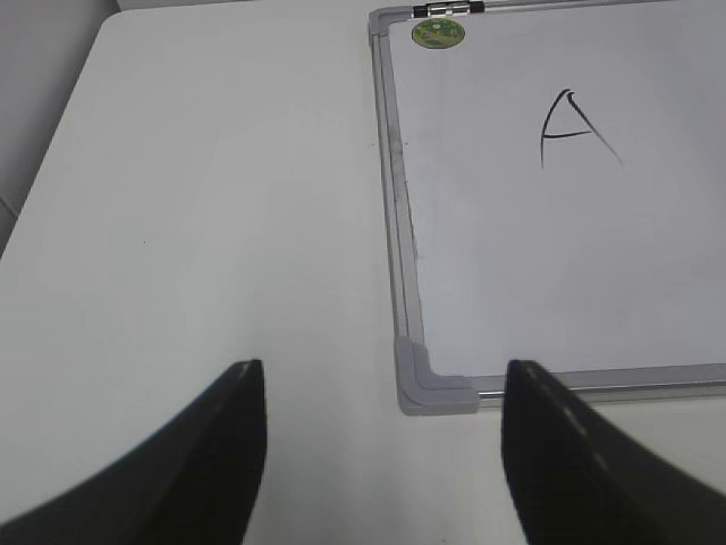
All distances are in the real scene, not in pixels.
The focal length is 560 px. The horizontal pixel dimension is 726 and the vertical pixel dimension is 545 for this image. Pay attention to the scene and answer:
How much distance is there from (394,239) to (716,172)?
262mm

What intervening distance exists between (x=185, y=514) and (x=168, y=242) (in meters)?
0.39

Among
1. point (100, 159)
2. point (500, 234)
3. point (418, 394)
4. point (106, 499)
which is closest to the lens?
point (106, 499)

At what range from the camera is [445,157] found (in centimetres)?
47.2

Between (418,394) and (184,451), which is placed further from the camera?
(418,394)

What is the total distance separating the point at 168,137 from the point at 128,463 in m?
0.48

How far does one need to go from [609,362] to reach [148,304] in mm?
316

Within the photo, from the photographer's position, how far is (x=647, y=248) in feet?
1.33

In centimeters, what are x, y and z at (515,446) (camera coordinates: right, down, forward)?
(3.0, 3.7, 10.9)

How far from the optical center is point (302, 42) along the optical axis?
59.5cm

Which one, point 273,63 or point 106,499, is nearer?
point 106,499

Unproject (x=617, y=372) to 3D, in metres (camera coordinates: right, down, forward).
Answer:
(0.158, 0.074, 0.349)

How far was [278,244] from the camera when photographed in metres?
0.43

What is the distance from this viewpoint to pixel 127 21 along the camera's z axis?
640mm

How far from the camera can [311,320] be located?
0.39 meters

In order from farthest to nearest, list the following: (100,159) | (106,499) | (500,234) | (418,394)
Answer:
(100,159) > (500,234) > (418,394) > (106,499)

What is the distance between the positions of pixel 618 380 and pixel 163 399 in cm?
28.5

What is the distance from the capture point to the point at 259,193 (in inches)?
18.34

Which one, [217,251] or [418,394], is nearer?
[418,394]

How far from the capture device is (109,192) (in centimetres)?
47.5

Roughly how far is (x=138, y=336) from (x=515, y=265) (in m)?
0.27

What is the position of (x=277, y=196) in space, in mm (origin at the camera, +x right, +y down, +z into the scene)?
(-71, -47, 462)

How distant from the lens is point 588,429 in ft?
0.29
